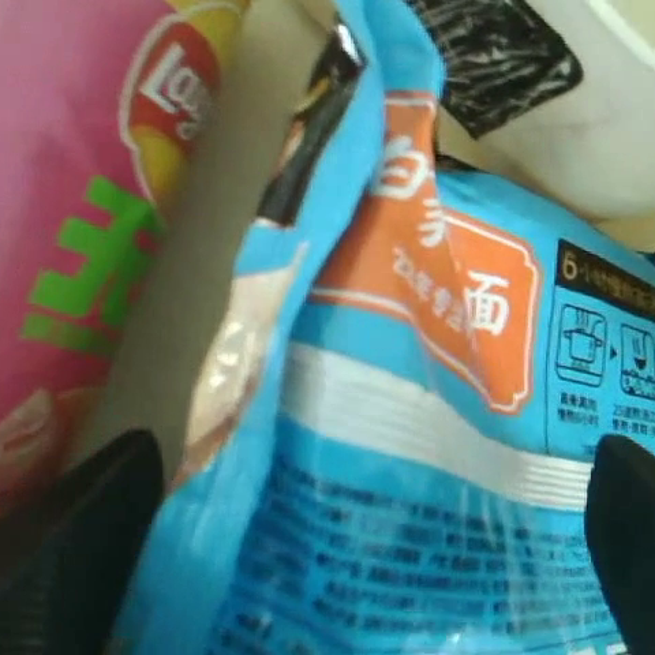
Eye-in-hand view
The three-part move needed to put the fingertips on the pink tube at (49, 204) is 5.6 cm to the left, 4.7 cm up and 1.1 cm forward.
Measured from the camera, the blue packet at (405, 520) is 9.4 cm away.
